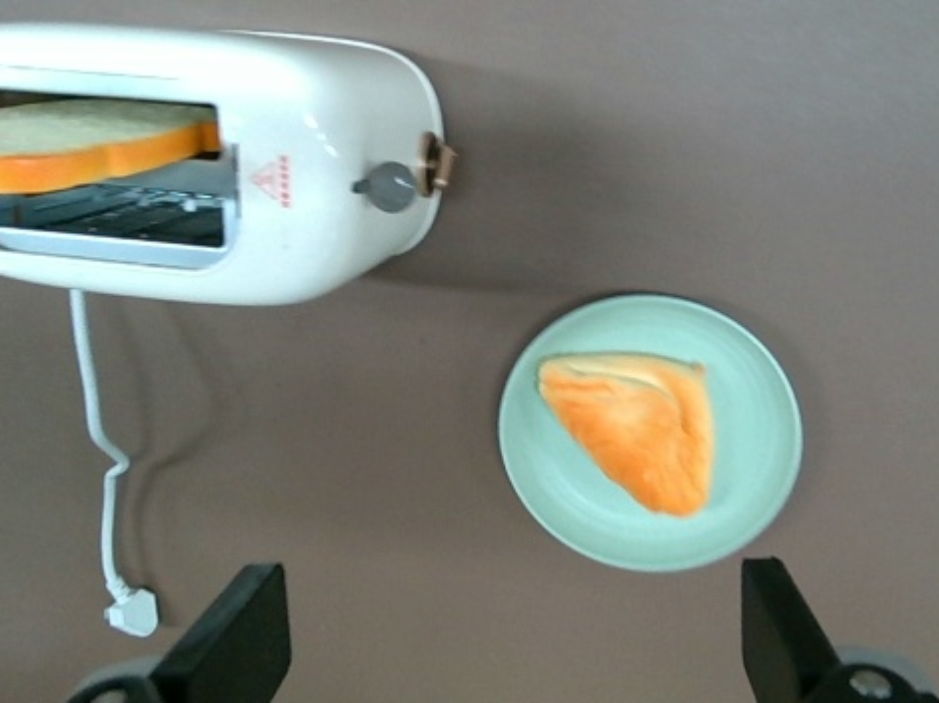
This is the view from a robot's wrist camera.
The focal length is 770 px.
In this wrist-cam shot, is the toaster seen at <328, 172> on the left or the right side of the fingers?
left
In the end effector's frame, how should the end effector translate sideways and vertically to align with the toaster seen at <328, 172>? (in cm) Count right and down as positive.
-10.1, -8.1
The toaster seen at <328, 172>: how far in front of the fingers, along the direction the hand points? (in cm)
20.6
